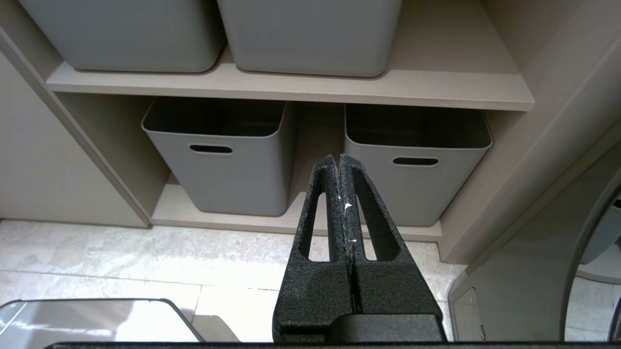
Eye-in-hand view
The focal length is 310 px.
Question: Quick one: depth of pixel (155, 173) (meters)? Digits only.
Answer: 0.801

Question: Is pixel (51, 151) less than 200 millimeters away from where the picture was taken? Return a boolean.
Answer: False

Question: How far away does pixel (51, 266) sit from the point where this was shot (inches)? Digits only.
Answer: 29.8

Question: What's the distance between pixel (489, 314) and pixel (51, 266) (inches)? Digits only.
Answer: 38.0

